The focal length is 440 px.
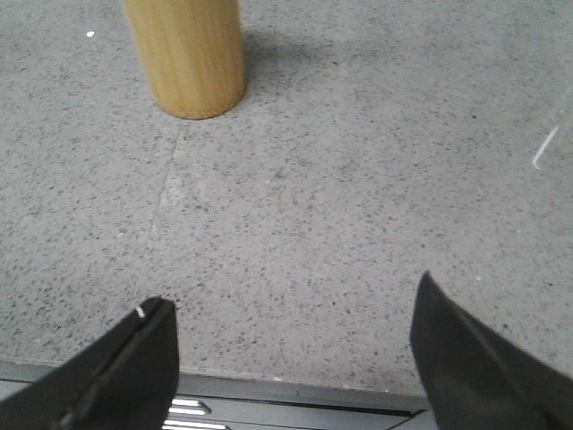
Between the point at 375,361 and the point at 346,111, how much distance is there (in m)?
0.200

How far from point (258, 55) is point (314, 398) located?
0.289 m

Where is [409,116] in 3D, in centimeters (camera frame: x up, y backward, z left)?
(7.2, -36.3, -10.3)

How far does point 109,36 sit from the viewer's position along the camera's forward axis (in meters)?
0.420

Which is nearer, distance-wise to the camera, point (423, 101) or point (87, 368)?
point (87, 368)

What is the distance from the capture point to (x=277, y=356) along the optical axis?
0.856ft

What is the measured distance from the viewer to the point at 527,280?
0.938 ft

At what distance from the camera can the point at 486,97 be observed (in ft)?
1.230

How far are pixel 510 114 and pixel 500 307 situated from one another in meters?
0.171

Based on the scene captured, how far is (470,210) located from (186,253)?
0.201 m

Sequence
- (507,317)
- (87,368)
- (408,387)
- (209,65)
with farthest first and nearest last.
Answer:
(209,65)
(507,317)
(408,387)
(87,368)

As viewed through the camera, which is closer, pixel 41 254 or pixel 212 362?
pixel 212 362

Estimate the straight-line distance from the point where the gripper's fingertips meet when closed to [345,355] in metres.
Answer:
0.159

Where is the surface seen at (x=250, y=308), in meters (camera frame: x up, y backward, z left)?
(-0.065, -0.277, 0.021)

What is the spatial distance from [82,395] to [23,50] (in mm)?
432

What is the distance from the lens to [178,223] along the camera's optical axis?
0.310 m

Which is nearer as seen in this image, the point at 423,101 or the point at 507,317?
the point at 507,317

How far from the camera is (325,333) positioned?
0.880 feet

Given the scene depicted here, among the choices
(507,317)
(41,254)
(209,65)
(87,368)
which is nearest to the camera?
(87,368)

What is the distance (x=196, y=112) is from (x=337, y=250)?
159mm

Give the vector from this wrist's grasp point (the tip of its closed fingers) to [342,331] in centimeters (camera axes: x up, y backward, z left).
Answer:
(-4.5, -15.2, -3.3)

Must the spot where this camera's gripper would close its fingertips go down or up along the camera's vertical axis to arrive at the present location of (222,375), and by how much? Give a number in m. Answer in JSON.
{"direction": "down", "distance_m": 0.067}

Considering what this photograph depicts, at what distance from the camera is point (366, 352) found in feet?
0.860

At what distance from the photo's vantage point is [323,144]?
0.348 meters

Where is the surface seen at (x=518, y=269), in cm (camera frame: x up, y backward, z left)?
(-4.2, -29.0, -15.3)

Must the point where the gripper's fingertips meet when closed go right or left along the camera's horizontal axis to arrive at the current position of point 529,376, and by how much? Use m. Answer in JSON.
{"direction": "right", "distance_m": 0.038}

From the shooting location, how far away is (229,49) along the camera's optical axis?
32.5 cm
